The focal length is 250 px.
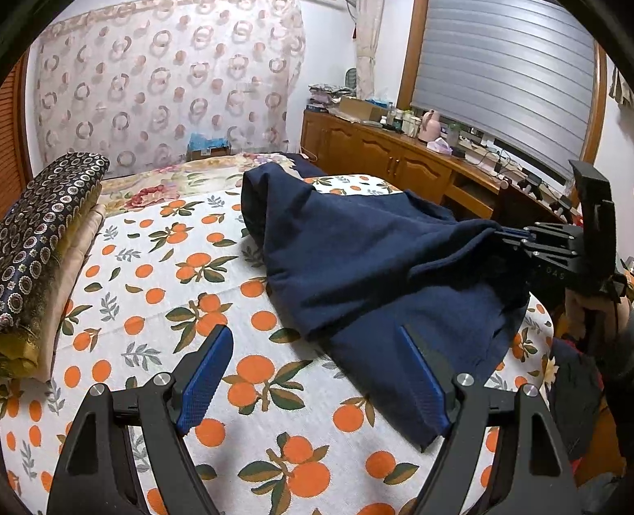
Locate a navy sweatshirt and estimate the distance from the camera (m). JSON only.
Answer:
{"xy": [360, 256], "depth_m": 0.219}

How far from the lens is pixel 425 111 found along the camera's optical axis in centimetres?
155.2

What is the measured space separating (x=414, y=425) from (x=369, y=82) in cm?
227.4

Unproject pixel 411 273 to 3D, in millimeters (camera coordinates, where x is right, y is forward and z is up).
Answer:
(83, 210, -14)

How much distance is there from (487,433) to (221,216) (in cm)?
36.8

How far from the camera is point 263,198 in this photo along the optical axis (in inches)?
8.96

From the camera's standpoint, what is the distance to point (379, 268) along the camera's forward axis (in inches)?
7.94

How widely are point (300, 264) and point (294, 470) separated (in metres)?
0.158

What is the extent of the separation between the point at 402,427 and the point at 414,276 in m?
0.128

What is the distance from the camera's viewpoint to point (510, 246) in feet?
0.705

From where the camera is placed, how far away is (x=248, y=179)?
8.96 inches

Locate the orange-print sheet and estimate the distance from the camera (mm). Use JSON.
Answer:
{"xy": [156, 276], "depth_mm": 208}

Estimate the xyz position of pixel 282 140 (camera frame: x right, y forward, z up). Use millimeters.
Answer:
(-300, 2042, 1034)

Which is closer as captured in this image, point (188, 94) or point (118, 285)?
point (118, 285)

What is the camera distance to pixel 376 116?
1.579 metres

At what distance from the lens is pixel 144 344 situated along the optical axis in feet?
0.502

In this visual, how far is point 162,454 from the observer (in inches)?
1.52

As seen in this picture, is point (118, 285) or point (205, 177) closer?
point (118, 285)

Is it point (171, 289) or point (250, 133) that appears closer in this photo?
point (171, 289)
